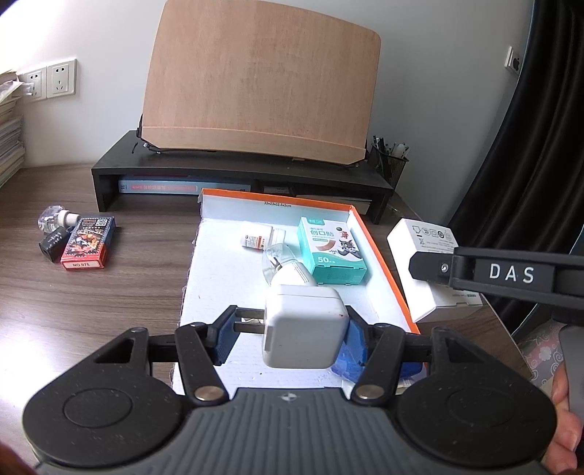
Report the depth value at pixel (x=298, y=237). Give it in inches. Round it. 15
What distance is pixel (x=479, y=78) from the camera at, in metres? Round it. 0.51
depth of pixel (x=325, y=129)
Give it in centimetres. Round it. 43
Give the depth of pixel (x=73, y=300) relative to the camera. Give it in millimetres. 226
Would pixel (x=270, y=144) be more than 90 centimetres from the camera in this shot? no
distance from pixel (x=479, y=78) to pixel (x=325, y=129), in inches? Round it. 22
